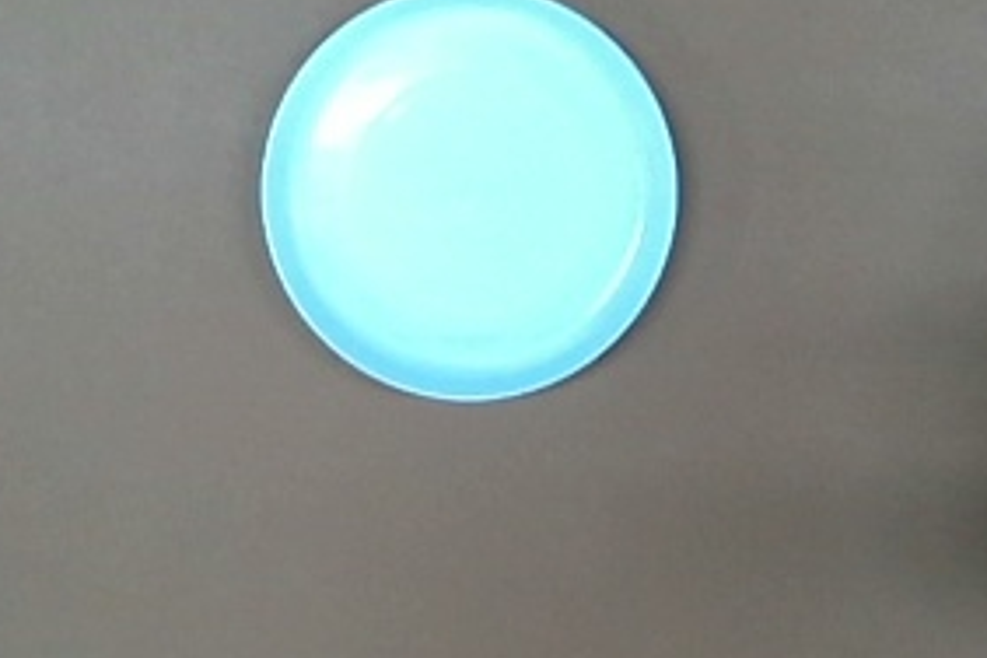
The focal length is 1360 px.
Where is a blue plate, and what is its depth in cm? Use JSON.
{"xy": [474, 169], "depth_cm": 61.7}
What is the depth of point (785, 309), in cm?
62.8
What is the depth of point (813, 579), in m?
0.640
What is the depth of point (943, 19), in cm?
61.4
